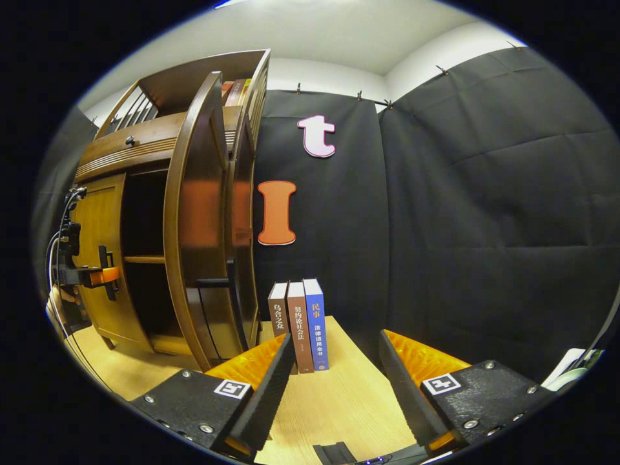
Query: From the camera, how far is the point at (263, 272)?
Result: 92.1 cm
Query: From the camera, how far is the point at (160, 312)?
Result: 59.2 cm
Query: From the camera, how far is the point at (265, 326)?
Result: 80.6 cm
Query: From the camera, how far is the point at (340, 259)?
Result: 94.2 cm
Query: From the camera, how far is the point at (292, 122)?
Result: 94.1 cm
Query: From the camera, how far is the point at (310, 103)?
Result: 96.1 cm
